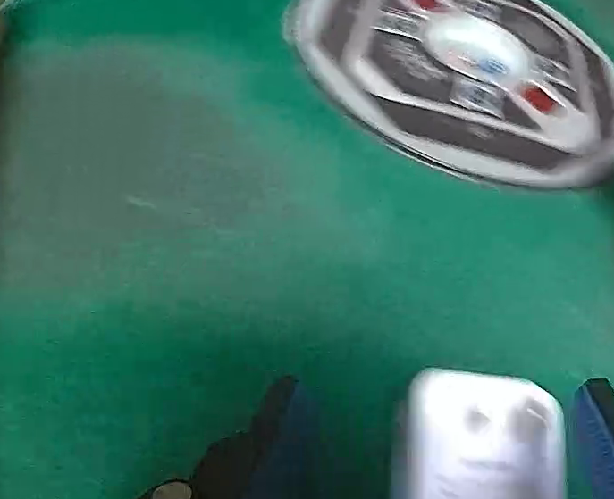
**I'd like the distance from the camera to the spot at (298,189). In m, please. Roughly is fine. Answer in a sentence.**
The spot at (298,189) is at a depth of 0.20 m.

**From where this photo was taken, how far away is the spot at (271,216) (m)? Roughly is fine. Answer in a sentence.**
The spot at (271,216) is at a depth of 0.19 m.

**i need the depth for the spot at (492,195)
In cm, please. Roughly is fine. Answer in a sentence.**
Looking through the camera, the spot at (492,195) is about 21 cm away.

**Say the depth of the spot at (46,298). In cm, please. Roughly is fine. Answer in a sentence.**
From the viewpoint of this photo, the spot at (46,298) is 16 cm away.

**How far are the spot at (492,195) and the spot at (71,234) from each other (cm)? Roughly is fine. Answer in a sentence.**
The segment joining the spot at (492,195) and the spot at (71,234) has a length of 16 cm.

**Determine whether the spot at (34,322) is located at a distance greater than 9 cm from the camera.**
Yes

